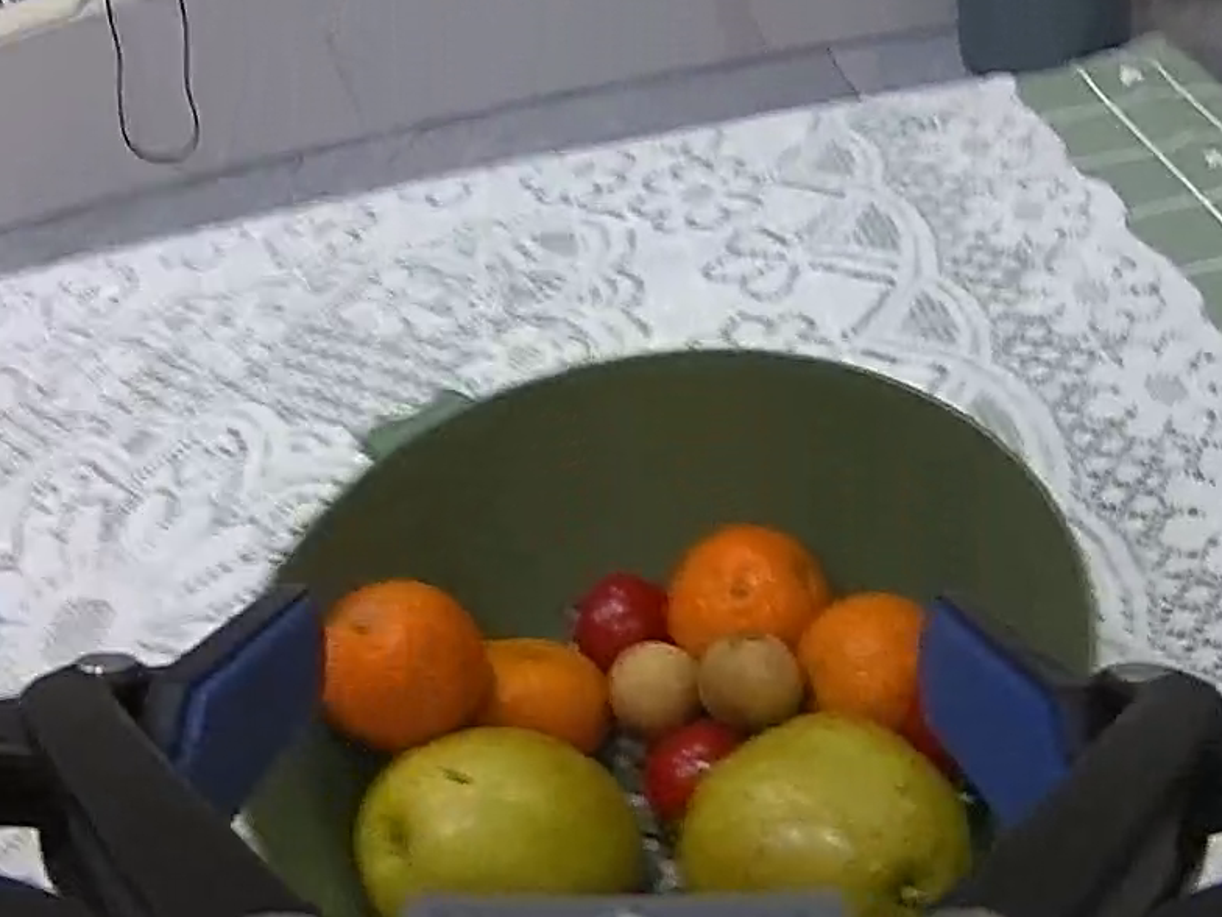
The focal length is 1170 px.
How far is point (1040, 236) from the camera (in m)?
0.489
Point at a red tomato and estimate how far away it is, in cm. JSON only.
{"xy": [621, 613], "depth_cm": 32.7}
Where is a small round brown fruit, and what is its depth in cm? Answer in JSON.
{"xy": [750, 683], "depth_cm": 28.2}
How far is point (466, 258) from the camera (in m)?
0.559
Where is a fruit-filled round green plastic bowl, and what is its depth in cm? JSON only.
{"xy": [568, 479], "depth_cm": 33.7}
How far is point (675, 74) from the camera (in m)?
1.687
